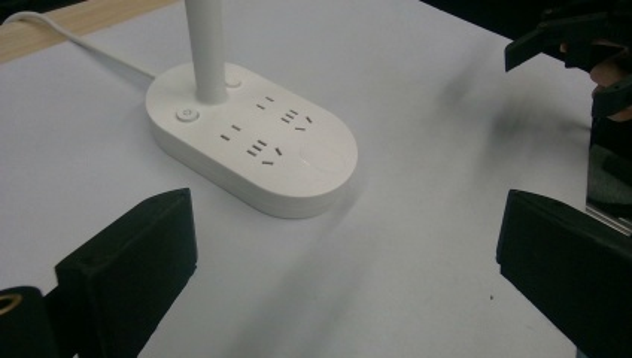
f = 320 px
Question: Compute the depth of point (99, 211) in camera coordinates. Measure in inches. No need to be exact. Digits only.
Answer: 9

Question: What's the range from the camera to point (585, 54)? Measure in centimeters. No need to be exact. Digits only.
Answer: 29

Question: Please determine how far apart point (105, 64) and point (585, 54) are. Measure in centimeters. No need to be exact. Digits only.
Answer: 45

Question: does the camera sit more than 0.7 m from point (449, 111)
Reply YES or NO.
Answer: NO

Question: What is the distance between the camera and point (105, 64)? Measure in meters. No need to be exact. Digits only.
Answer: 0.31

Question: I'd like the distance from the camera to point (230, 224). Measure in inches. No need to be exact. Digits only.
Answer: 9

